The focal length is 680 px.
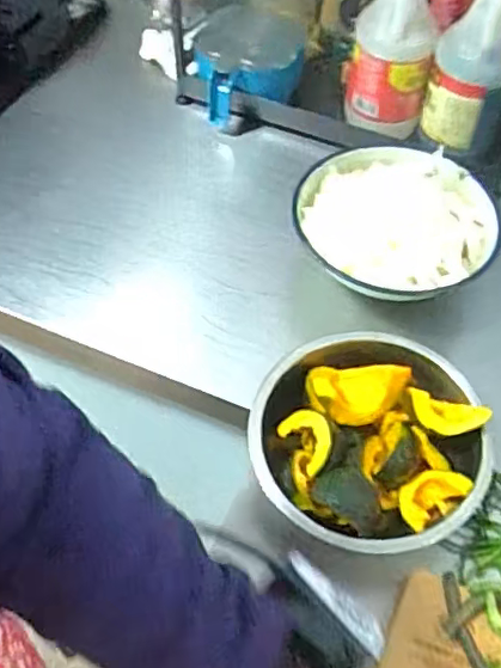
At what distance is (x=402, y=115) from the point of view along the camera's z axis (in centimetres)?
78.9

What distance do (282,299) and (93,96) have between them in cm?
41.1

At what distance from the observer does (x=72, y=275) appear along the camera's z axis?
714 mm

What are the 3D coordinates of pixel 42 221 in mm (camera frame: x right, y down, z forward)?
(-230, -124, 777)

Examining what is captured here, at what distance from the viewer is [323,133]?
0.817m

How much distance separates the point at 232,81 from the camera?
2.667 ft

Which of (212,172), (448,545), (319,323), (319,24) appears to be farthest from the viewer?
(319,24)

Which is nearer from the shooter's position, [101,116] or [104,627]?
[104,627]

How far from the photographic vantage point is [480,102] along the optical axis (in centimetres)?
71.5

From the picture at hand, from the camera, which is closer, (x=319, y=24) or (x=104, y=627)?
(x=104, y=627)

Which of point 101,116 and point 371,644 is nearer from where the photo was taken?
point 371,644

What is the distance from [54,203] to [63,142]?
0.342ft

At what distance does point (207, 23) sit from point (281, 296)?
0.437 m

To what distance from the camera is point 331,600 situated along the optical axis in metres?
0.350

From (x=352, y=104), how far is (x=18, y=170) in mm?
398

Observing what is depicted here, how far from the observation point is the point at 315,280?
2.270 feet

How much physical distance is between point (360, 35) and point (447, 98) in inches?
4.60

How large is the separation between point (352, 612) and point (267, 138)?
62.1 centimetres

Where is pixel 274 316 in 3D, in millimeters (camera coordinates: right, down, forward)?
(26, -18, 704)

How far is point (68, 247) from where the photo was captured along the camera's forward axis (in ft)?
2.422

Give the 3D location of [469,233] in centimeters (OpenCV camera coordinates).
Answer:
(21.6, -9.8, 66.1)

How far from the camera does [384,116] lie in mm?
791

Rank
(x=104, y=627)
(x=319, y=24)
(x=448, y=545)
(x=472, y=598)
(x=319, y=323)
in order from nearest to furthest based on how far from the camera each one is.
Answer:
(x=104, y=627)
(x=472, y=598)
(x=448, y=545)
(x=319, y=323)
(x=319, y=24)
